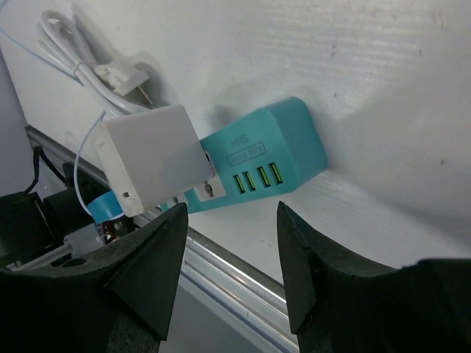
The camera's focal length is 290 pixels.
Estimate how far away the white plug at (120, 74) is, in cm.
24.0
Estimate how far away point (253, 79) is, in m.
0.184
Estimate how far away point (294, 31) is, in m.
0.155
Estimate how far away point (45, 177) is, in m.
0.647
